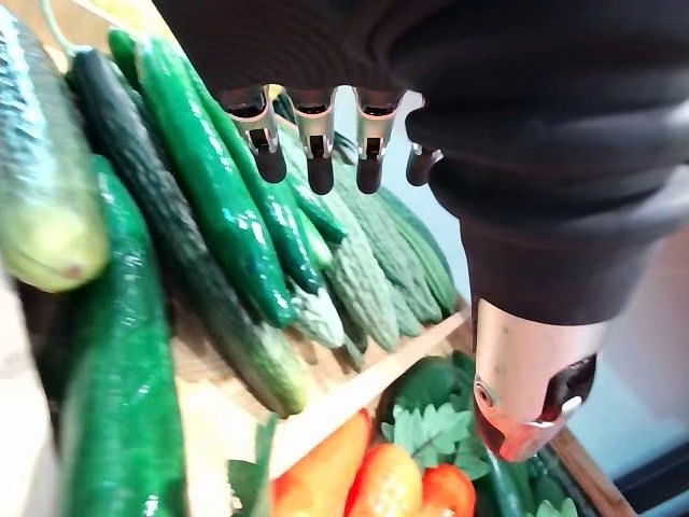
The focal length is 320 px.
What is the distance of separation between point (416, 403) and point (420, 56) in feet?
1.072

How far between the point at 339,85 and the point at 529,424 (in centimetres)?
11.0

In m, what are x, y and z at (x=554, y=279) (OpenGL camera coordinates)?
(0.042, -0.002, -0.068)

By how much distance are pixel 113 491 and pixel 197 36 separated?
0.415ft

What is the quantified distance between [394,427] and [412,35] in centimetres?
31.2

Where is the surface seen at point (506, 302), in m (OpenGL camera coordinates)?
(0.036, -0.008, -0.077)

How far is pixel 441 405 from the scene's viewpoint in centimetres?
34.0

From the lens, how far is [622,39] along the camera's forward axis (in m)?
0.040

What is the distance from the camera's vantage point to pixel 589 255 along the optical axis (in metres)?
0.062

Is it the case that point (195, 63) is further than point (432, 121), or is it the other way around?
point (195, 63)

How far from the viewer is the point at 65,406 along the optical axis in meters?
0.112

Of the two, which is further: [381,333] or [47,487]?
[381,333]

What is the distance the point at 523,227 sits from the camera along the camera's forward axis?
6.1 cm

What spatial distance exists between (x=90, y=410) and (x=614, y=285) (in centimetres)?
15.2

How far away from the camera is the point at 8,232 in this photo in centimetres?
10.6

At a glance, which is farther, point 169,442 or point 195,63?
point 169,442

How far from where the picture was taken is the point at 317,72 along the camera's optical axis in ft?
0.254

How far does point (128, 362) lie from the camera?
11.7cm

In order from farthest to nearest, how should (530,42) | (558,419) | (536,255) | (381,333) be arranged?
(381,333), (558,419), (536,255), (530,42)

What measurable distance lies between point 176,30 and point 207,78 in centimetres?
1.3

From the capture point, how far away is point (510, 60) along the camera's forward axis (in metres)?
0.047

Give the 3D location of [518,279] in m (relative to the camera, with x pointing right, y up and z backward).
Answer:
(0.036, -0.002, -0.072)

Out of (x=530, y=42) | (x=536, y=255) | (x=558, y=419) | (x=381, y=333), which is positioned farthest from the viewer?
(x=381, y=333)
